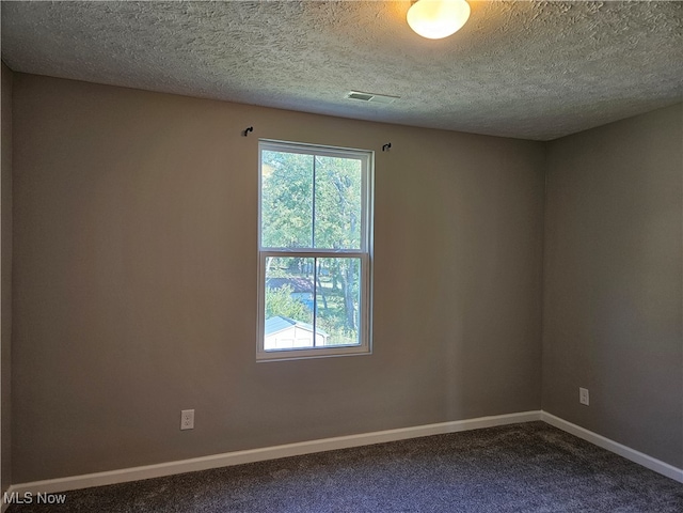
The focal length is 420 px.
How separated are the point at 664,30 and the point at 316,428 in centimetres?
286

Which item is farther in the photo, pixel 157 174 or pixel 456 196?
pixel 456 196

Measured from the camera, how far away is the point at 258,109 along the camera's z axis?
2.78 meters

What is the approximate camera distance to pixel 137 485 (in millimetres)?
2455

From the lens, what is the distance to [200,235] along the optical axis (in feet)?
8.70

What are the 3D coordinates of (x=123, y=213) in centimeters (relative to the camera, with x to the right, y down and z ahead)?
(-128, -25, 249)

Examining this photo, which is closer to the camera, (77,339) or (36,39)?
(36,39)

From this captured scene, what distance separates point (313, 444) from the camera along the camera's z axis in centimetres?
292

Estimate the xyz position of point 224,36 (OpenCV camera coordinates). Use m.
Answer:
(-0.52, -0.97, 1.88)

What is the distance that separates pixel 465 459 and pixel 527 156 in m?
2.41

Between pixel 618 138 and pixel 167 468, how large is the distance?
12.2 feet

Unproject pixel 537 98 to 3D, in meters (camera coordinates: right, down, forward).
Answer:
(1.20, -0.96, 2.59)

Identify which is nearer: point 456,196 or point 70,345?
point 70,345

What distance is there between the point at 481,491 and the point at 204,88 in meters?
2.85

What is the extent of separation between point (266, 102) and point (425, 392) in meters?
2.38

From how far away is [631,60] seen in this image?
2.04m

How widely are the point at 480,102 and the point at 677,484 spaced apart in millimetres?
2608

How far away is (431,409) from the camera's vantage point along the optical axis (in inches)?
129

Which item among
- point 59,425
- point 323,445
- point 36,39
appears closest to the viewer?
point 36,39

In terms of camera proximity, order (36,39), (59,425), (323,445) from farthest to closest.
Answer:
(323,445), (59,425), (36,39)

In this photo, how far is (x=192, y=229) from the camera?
2.63m

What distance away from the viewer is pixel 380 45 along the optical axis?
1.95 meters

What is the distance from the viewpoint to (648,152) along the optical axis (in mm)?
2811
